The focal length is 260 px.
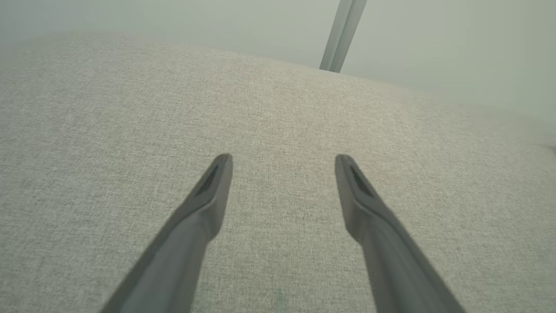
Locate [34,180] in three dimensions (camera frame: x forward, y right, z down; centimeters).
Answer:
(16.1, -15.9, 1.6)

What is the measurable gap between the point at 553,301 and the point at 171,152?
1.027 feet

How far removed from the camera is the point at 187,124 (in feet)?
0.76

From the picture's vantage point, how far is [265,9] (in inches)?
24.79

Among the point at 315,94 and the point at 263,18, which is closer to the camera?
the point at 315,94

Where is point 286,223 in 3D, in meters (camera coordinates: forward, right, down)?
(0.181, 0.006, 0.046)

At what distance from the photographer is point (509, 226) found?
225 mm

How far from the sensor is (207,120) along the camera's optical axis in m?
0.24

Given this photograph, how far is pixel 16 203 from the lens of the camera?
5.83 inches

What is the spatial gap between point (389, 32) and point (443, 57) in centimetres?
19.6

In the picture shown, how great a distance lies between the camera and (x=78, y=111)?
214mm

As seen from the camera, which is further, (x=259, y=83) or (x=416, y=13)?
(x=416, y=13)

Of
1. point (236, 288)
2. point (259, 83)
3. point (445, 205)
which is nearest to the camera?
point (236, 288)

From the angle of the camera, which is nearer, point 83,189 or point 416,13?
point 83,189

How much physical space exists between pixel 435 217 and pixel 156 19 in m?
0.71

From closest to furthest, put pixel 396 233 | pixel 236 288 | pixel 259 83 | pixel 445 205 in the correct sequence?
pixel 396 233 < pixel 236 288 < pixel 445 205 < pixel 259 83

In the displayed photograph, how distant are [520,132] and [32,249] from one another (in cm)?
58.5

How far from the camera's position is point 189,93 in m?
0.27

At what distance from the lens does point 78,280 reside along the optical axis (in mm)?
131

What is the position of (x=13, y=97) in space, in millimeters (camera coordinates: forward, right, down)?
(210, -231, -52)

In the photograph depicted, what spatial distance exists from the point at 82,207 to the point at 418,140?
1.044 feet

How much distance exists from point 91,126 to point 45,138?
0.105ft

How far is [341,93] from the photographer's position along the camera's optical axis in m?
0.35
